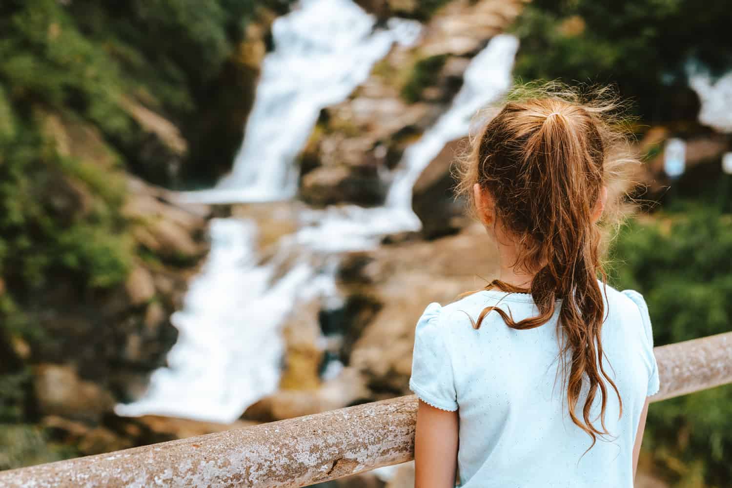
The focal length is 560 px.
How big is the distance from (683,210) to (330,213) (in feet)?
20.9

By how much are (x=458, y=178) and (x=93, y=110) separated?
9.22 metres

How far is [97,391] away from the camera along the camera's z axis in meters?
6.73

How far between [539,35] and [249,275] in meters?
6.86

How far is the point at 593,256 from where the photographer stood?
3.55 ft

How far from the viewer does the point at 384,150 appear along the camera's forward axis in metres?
11.9

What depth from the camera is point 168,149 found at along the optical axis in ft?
38.3

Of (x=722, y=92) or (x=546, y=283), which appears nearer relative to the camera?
(x=546, y=283)

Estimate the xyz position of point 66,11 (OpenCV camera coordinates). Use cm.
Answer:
(-533, -413, 994)

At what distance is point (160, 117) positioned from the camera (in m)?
12.8

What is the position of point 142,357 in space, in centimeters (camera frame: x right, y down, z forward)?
(-299, 152, 747)

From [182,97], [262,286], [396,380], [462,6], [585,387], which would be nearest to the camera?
[585,387]

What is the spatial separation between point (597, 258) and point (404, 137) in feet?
36.8

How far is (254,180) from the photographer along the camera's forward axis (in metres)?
13.7

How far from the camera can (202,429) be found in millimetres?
5906

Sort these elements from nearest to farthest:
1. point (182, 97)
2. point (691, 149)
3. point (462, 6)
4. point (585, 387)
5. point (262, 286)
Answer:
point (585, 387) < point (691, 149) < point (262, 286) < point (182, 97) < point (462, 6)

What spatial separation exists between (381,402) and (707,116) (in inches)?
314

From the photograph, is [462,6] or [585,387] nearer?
[585,387]

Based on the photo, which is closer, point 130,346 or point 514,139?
point 514,139

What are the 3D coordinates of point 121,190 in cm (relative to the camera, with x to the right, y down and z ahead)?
(-361, -79, 826)

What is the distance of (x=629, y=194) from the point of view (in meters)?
1.37

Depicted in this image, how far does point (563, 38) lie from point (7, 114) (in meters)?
8.21

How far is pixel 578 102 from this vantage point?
119 cm
